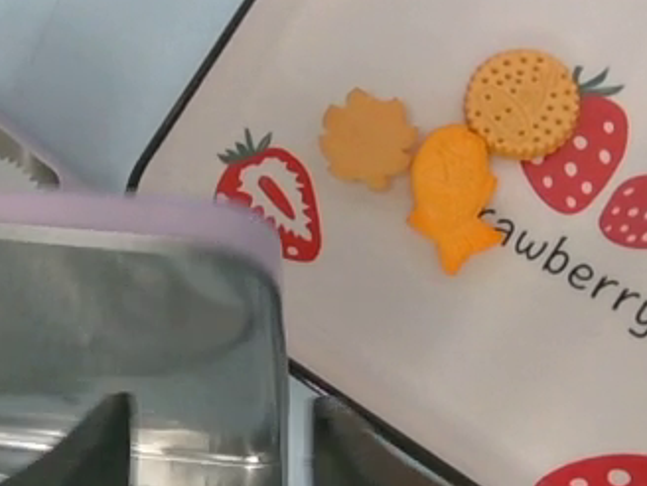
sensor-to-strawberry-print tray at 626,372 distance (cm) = 32.0
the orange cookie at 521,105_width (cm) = 4.7
